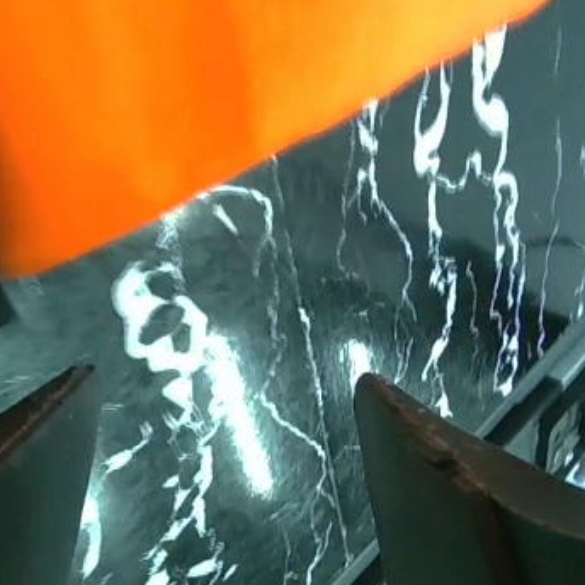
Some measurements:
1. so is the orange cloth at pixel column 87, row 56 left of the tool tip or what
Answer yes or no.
Yes.
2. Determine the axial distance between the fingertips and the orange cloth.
Roughly 1.3 inches.
